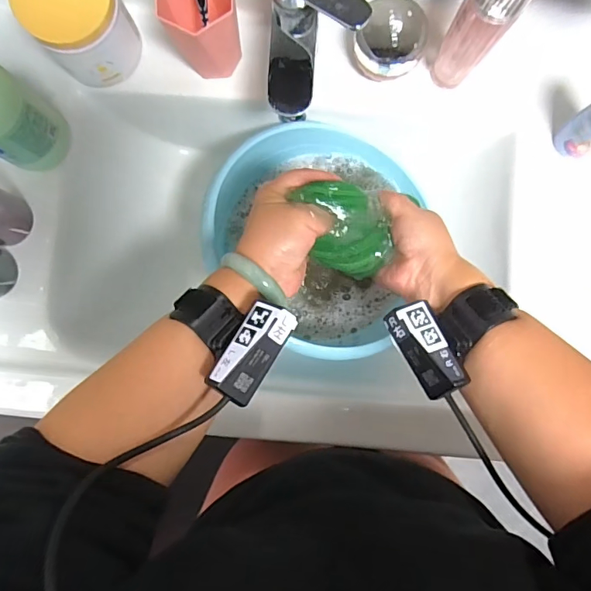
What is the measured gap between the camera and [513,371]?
305 mm

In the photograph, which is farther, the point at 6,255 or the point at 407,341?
the point at 6,255

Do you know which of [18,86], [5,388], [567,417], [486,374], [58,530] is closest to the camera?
[58,530]

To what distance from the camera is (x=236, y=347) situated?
306 millimetres

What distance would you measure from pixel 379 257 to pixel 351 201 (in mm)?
68

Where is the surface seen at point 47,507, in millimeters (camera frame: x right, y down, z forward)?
(-126, 107, 230)

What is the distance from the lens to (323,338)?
54.3cm

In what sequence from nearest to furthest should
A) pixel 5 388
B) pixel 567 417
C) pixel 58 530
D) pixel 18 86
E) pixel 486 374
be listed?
1. pixel 58 530
2. pixel 567 417
3. pixel 486 374
4. pixel 18 86
5. pixel 5 388

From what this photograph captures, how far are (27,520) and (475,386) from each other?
0.287m

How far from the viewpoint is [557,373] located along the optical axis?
0.293 metres

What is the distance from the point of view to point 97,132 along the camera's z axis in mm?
516

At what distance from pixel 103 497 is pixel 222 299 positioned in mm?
146

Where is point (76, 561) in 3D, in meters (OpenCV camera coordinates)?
(-0.106, 0.128, 0.220)

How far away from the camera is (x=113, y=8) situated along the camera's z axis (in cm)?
40.7

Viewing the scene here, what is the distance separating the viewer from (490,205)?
0.498m

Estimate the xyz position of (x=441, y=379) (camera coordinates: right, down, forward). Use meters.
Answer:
(0.104, 0.059, 0.322)

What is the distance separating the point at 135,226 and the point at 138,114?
13.9cm

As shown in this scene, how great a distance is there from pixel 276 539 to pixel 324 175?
275 millimetres

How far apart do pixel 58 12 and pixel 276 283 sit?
1.054ft

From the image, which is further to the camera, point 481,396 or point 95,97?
point 95,97

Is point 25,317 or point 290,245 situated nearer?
point 290,245

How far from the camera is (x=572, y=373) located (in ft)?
0.959

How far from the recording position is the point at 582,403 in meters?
0.278
